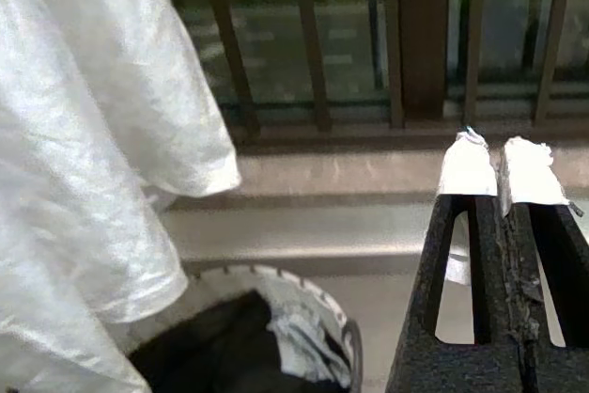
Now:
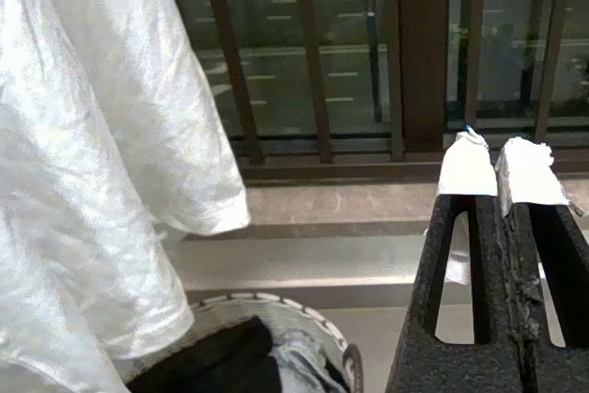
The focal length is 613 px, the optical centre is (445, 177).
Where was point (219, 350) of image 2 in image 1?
[217, 324]
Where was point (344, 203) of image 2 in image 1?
[342, 172]
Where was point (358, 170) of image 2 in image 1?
[356, 139]
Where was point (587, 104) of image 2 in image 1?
out of view
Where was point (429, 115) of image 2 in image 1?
[429, 80]
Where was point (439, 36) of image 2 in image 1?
[439, 0]
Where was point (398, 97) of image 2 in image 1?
[397, 64]
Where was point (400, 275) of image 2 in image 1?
[401, 245]
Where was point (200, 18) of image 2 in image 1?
out of view
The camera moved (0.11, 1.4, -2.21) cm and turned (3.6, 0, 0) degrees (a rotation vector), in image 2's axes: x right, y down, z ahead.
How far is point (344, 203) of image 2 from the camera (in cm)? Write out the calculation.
In image 1: (342, 172)
Lens distortion: small
Without the rotation = (342, 172) rotated by (-3.6, 0, 0) degrees = (342, 211)
Shift in y = 211 - 203 = 8 px, too small to triangulate
Depth by eye ≈ 108.4 cm
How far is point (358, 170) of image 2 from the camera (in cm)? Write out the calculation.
In image 1: (356, 139)
Lens distortion: small
Without the rotation = (356, 139) rotated by (-3.6, 0, 0) degrees = (356, 178)
Shift in y = 178 - 170 = 8 px, too small to triangulate
Depth by eye ≈ 109.5 cm
